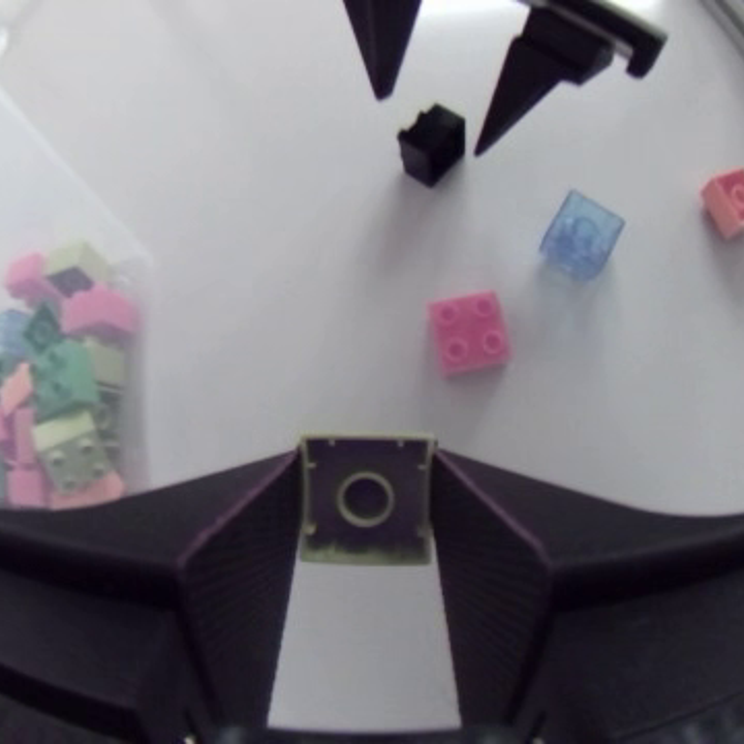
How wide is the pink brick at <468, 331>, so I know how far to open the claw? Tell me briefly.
1.3 inches, roughly.
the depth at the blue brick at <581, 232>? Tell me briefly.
I'd estimate 7.8 inches.
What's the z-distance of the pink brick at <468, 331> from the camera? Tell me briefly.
Depth: 7.8 inches.
